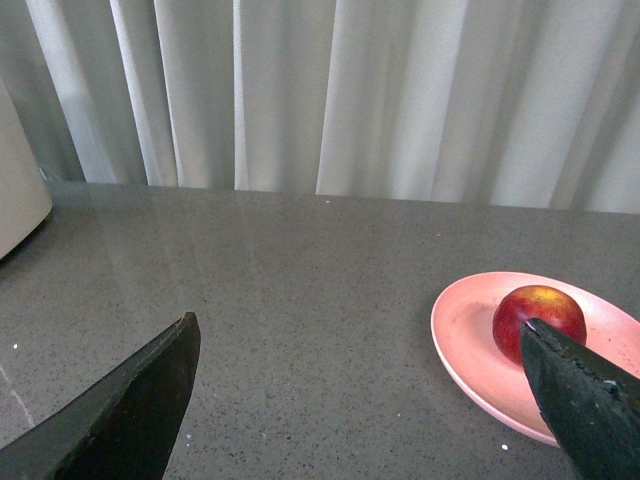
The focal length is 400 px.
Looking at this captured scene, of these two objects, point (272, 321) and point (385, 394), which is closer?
point (385, 394)

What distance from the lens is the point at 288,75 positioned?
0.642 metres

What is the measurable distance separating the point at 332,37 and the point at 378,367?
1.536 ft

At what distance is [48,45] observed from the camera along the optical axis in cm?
63.7

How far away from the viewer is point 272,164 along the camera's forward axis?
0.725 meters

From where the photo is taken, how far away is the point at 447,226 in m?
0.644

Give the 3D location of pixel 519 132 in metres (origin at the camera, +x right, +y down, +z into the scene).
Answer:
(0.329, -0.187, 0.652)

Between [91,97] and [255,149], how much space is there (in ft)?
0.960

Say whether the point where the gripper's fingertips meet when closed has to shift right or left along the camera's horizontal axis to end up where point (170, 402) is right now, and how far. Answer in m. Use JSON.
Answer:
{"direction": "left", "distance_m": 0.041}

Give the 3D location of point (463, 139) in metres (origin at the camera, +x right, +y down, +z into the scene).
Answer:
(0.239, -0.177, 0.660)

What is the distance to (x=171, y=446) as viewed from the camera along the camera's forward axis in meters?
0.088

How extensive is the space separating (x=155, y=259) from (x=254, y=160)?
25.9 cm

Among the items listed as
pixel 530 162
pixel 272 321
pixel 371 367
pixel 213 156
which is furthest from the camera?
pixel 213 156

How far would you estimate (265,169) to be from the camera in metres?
0.730

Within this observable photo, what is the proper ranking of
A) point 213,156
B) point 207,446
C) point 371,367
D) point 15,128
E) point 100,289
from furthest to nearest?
point 213,156 → point 15,128 → point 100,289 → point 371,367 → point 207,446

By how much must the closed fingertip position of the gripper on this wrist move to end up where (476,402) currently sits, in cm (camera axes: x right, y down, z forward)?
(12.6, 11.3, 23.9)

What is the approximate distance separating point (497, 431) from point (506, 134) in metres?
0.503

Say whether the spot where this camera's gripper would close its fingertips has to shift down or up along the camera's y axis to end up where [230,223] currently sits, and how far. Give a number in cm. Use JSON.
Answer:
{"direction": "up", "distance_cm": 5.8}

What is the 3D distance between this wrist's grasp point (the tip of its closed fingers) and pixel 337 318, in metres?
0.360

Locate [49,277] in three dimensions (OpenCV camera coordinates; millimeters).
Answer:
(-359, 42, 526)

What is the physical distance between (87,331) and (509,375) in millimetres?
446

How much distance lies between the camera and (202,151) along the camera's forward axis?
0.727m

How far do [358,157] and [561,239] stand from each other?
0.352 m

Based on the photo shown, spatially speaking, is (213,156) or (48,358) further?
(213,156)

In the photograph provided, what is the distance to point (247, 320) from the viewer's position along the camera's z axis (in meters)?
0.453

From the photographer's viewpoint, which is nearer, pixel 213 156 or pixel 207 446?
pixel 207 446

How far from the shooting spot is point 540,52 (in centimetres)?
58.6
